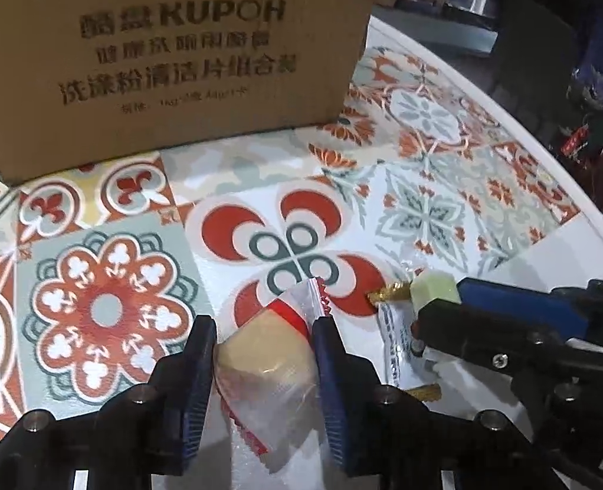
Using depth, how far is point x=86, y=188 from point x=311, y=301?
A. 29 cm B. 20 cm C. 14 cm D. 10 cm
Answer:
C
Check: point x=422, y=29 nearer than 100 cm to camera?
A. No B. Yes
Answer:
A
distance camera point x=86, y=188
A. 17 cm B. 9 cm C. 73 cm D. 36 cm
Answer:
A
